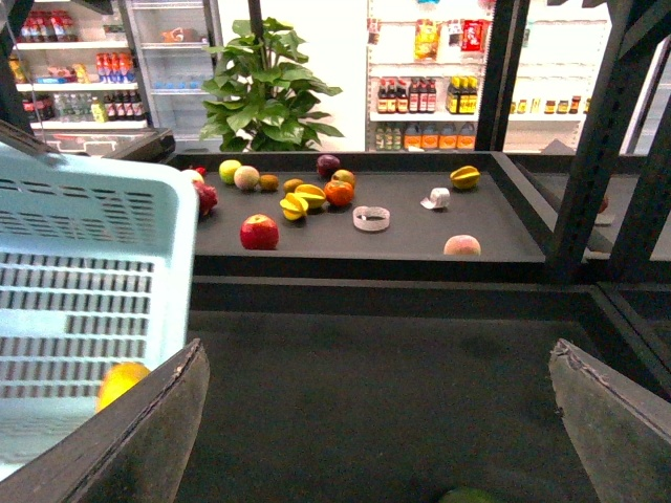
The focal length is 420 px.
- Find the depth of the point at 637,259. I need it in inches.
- 31.4 inches
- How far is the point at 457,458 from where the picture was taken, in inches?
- 22.6 inches
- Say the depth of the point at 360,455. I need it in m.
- 0.584 meters
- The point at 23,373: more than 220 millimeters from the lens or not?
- yes
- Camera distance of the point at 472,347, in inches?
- 29.8 inches
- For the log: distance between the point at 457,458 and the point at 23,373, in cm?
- 55.7 centimeters
